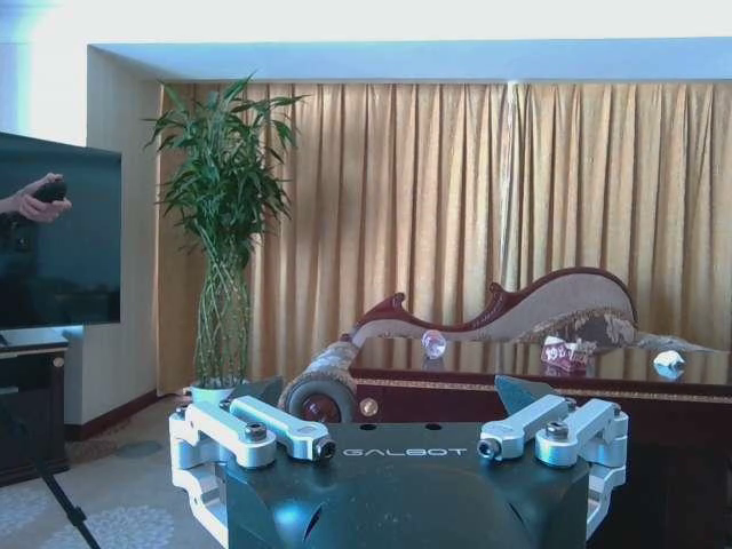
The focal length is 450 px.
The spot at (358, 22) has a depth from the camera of 94.9 inches.
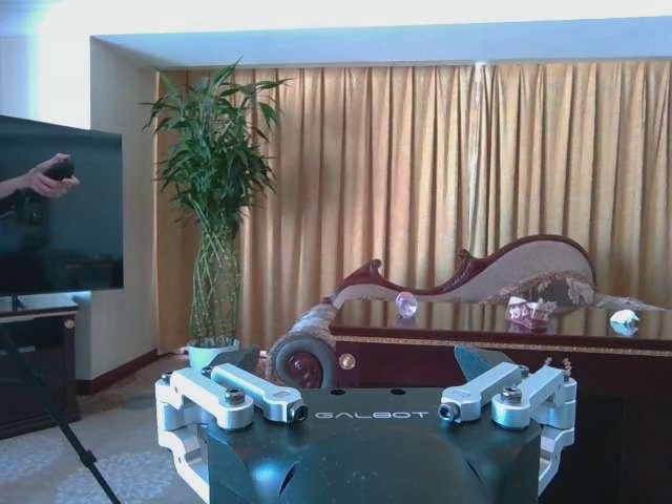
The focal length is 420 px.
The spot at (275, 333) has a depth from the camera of 130.0 inches.
